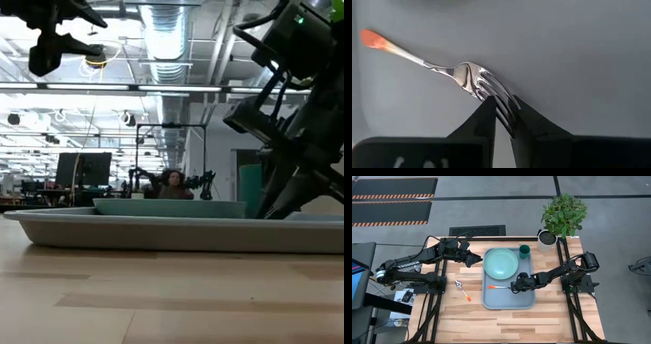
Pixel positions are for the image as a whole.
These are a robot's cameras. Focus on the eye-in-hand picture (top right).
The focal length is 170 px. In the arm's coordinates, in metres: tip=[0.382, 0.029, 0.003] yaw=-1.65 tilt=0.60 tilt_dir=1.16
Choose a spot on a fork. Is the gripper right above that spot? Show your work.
Fork: pixel (455, 73)
Going straight down, the gripper lands at: (504, 100)
Gap right in the image ≈ -0.036 m
Gap up in the image ≈ 0.015 m
Image right, in the arm's axes = (cos(yaw), sin(yaw)) = (cos(-1.65), sin(-1.65)) = (-0.079, -0.997)
Image up, in the arm's axes = (-sin(yaw), cos(yaw)) = (0.997, -0.079)
Move = gap right · image right + gap up · image up = -0.036 · (-0.079, -0.997) + 0.015 · (0.997, -0.079) = (0.018, 0.035) m
Target = tip + move = (0.382, 0.029) + (0.018, 0.035) = (0.400, 0.064) m
Distance to move = √(0.018² + 0.035²) = 0.039 m
Lined up (within 0.02 m)? 0.039 ≥ 0.02, so no
